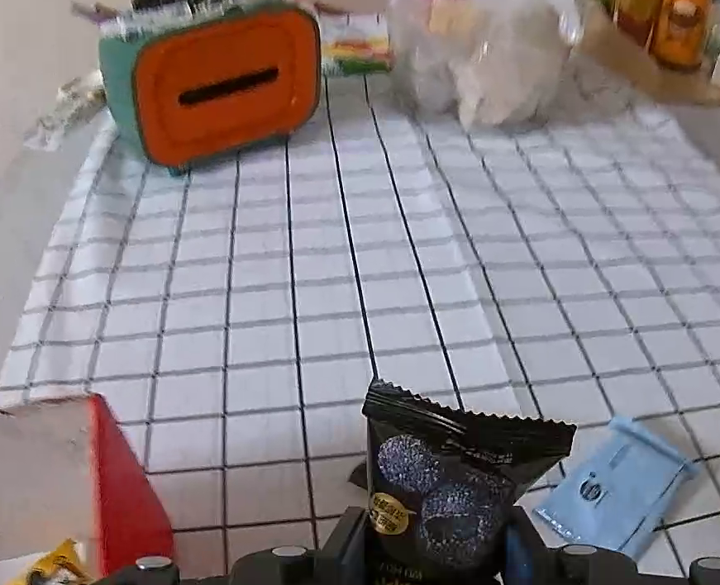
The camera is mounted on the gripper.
How much extra depth does the point at 226,188 have over the point at 314,305? In m, please.
0.121 m
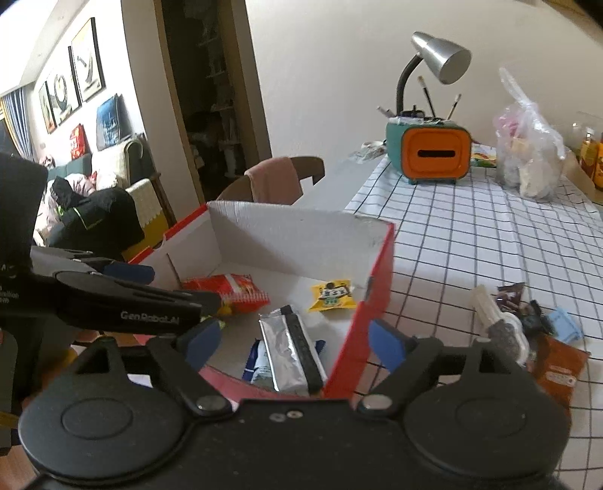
How much extra depth does the point at 176,156 have over the point at 75,277? In m, please.
1.770 m
